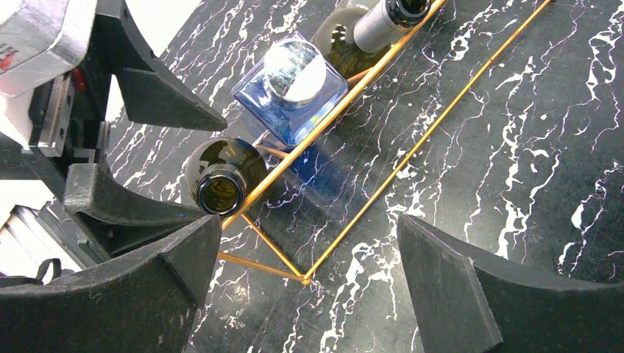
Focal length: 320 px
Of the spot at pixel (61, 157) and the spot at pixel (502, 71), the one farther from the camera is the spot at pixel (502, 71).
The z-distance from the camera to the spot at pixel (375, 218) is 39.1 centimeters.
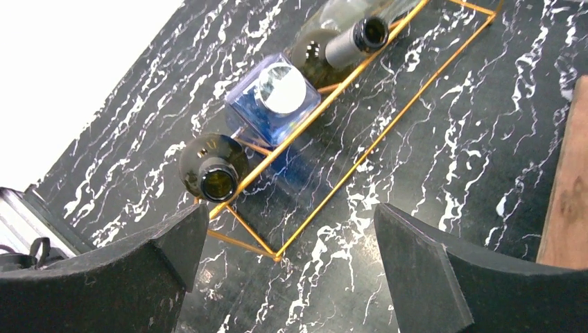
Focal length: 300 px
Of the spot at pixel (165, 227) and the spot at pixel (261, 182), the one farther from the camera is the spot at pixel (261, 182).
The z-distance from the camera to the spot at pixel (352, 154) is 45.5 centimeters.
